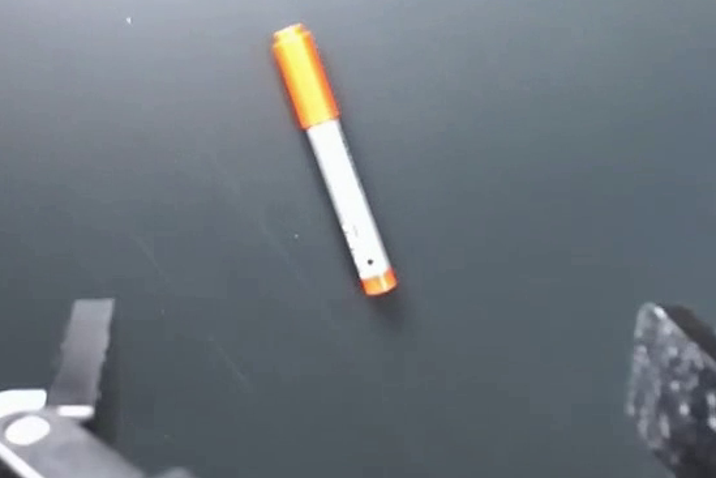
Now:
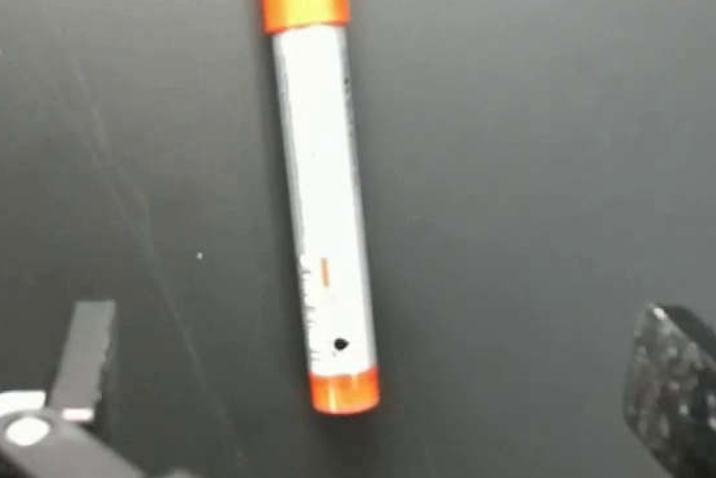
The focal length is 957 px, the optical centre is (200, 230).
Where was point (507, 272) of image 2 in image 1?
[444, 209]
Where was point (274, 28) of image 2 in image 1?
[305, 126]
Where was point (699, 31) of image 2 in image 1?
[507, 75]
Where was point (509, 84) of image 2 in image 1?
[422, 121]
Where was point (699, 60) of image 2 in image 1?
[510, 89]
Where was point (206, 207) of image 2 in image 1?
[293, 213]
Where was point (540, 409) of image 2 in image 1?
[477, 271]
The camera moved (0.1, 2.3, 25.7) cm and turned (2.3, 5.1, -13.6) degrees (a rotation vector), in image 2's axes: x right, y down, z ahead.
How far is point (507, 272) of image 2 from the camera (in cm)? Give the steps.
Same point in image 1: (444, 209)
Lens distortion: small
With the camera's turn undone = (444, 209) rotated by (-2.3, -5.1, 13.6) degrees = (350, 294)
Disparity in x = 350 − 507 = -157 px
Pixels from centre = 350 − 200 = 150 px
Depth = (focal length × move right − pixels from centre × move ahead) / disparity = (957 × 0.1 − 150 × 25.7) / (-157) = (95.7 − 3855) / (-157) = -3759.3 / (-157) = 23.9 cm
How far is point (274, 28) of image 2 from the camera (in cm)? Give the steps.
Same point in image 1: (305, 126)
Lens distortion: small
With the camera's turn undone = (305, 126) rotated by (-2.3, -5.1, 13.6) degrees = (237, 182)
Disparity in y = 182 − 28 = 154 px
Pixels from centre = 182 − 230 = -48 px
Depth = (focal length × move down − pixels from centre × move ahead) / disparity = (957 × 2.3 − (-48) × 25.7) / 154 = (2201.1 − (-1233.6)) / 154 = 3434.7 / 154 = 22.3 cm
